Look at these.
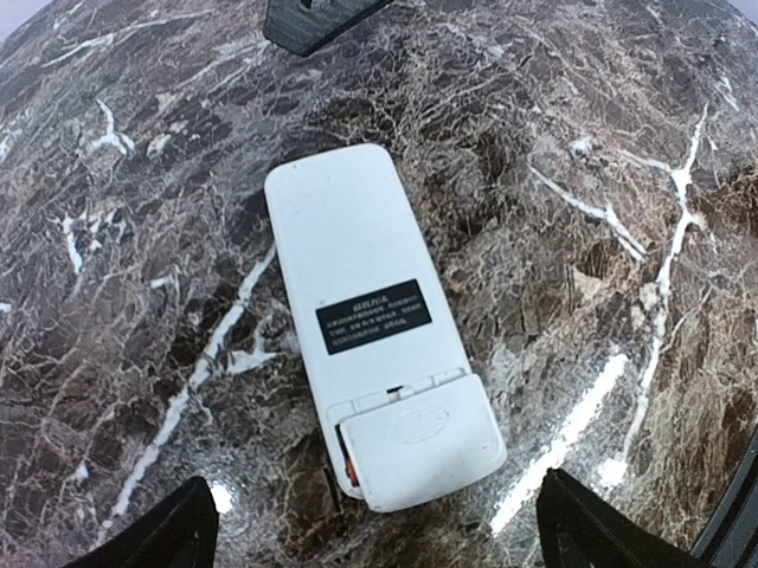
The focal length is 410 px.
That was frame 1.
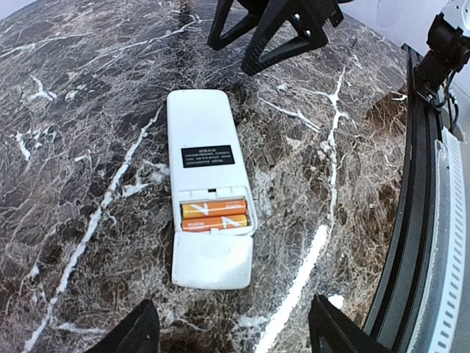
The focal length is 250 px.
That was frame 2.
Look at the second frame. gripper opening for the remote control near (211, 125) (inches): 2.1
